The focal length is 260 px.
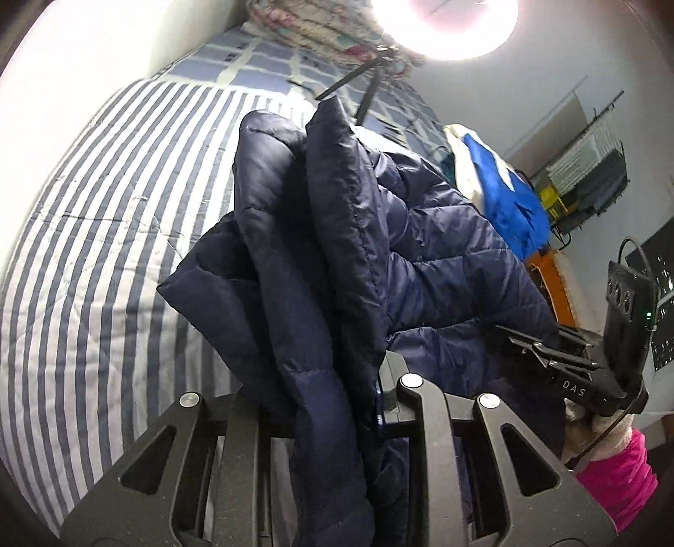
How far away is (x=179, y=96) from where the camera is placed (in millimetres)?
276

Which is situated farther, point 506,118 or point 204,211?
point 506,118

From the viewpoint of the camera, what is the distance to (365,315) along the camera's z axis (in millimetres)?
85

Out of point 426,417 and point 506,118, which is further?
point 506,118

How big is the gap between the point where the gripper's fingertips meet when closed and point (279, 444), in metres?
0.10

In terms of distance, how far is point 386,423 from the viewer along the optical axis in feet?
0.22

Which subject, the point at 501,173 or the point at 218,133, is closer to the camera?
the point at 218,133

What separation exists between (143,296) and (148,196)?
108 millimetres

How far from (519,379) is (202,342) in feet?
0.78

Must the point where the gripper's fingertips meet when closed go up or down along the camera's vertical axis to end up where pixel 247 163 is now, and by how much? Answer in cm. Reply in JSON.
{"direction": "up", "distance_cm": 7.1}

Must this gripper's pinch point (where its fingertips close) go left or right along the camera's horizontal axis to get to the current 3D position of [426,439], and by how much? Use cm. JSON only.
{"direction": "right", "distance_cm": 2.4}

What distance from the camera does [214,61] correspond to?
41.1 cm

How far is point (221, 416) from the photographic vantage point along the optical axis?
6.7 centimetres

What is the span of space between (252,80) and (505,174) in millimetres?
600

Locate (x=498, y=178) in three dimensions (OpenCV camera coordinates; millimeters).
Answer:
(337, -183, 441)

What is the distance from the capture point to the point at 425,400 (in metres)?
0.07

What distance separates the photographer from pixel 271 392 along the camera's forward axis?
73 millimetres

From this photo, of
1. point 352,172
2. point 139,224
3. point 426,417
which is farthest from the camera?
point 139,224

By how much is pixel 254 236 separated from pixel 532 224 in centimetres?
59.8

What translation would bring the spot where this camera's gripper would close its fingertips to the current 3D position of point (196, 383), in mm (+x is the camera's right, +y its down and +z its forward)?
(-95, 44, 12)

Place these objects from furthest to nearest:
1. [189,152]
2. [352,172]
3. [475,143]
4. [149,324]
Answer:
[475,143] > [189,152] > [149,324] > [352,172]

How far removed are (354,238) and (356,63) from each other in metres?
1.04

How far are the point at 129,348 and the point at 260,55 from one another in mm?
754

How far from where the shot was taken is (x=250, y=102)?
346mm

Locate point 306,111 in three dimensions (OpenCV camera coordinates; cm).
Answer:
(-5.5, -28.2, 40.9)

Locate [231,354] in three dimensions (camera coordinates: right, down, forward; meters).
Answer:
(-0.034, 0.029, 0.075)

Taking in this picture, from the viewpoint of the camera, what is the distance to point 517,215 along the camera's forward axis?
1.412 ft
